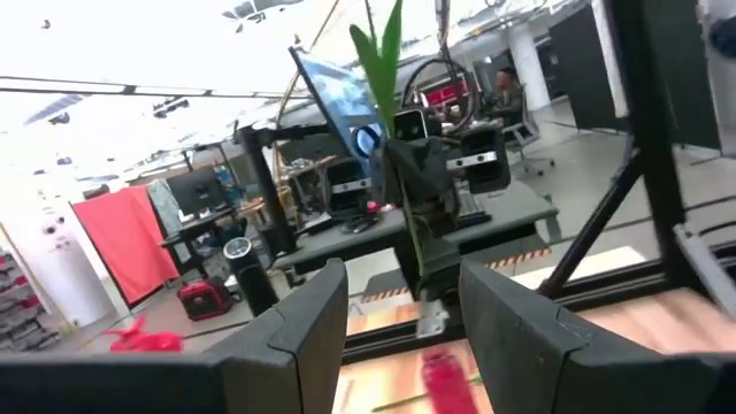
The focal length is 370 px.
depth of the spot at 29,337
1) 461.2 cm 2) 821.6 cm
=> 1)
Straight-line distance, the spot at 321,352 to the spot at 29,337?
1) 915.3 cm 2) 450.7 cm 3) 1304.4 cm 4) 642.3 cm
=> 4)
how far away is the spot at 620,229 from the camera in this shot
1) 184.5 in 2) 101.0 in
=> 2)
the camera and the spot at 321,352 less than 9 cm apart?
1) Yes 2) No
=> 1)
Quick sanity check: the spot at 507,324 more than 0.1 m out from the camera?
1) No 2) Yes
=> 1)
